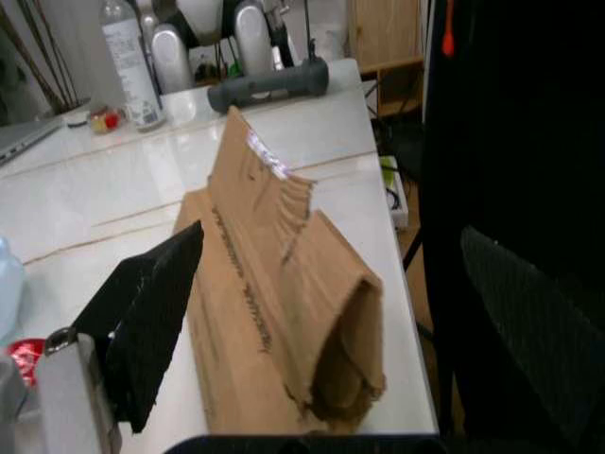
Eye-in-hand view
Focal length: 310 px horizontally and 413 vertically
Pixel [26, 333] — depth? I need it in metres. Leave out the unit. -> 0.247
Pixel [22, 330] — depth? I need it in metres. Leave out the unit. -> 0.250
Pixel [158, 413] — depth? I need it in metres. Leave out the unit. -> 0.180
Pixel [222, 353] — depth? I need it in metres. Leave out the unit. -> 0.169
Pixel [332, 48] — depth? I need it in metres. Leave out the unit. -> 2.002
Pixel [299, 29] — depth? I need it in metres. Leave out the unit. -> 1.918
